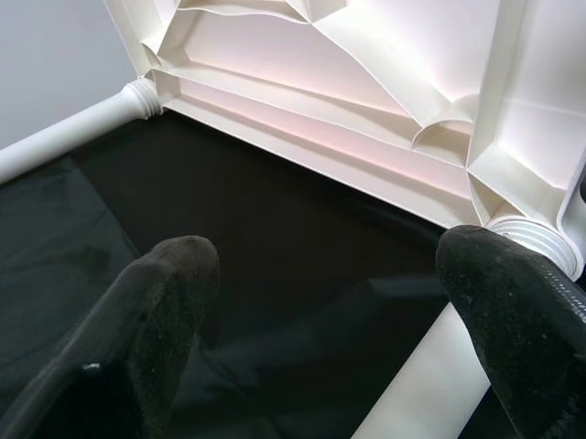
the spot at column 506, row 396 z distance from camera	7.2 cm
measured depth of the spot at column 41, row 30	48.7 cm
closer: the spot at column 74, row 111 or the spot at column 501, row 285	the spot at column 501, row 285
the spot at column 537, row 346 distance from viewpoint	6.4 cm
the spot at column 537, row 346 to the spot at column 41, row 30 dist	62.2 cm
closer to camera (the spot at column 513, row 356 vs the spot at column 208, row 262)	the spot at column 513, row 356
